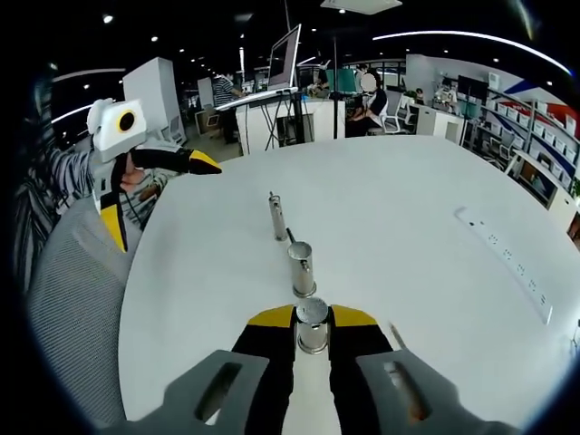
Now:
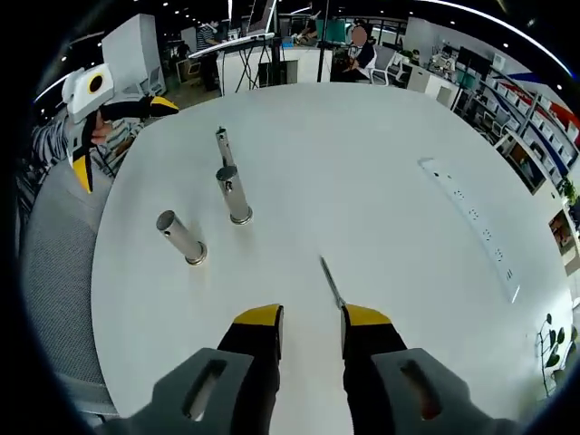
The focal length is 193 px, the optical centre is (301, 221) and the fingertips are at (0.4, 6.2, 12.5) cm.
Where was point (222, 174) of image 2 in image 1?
[296, 253]
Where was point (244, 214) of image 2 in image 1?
[310, 288]
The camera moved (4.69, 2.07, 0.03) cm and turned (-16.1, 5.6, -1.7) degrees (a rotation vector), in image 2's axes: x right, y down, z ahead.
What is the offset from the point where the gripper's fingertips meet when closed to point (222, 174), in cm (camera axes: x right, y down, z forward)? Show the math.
Same point in image 1: (296, 253)
Lens distortion: too large to triangulate
Depth by eye ~ 14.9 cm
Right of the camera ~ -6.7 cm
Down from the camera ~ -4.0 cm
From the fingertips = (right, down, depth) - fingertips = (-6.7, -4.0, 14.9) - (0.4, 6.2, 12.5) = (-7.1, -10.2, 2.4) cm
If I closed now, would that point be between the fingertips? no
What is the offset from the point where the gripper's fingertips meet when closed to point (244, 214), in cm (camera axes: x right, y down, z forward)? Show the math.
Same point in image 1: (310, 288)
Lens distortion: small
Corrected for the turn = (310, 288) rotated by (16.1, -5.6, 1.7) degrees = (290, 231)
Parallax in x = 290 - 244 = 46 px
Pixels from centre = 290 - 301 = -11 px
Depth = (focal length * move right - pixels from centre * move ahead) / parallax = (193 * 4.69 - (-11) * 0.03) / 46 = (905.17 - (-0.33)) / 46 = 905.5 / 46 = 19.7 cm
Right of the camera ~ -6.1 cm
Down from the camera ~ -0.8 cm
From the fingertips = (right, down, depth) - fingertips = (-6.1, -0.8, 19.7) - (0.4, 6.2, 12.5) = (-6.5, -7.0, 7.2) cm
If I closed now, would that point be between the fingertips? no
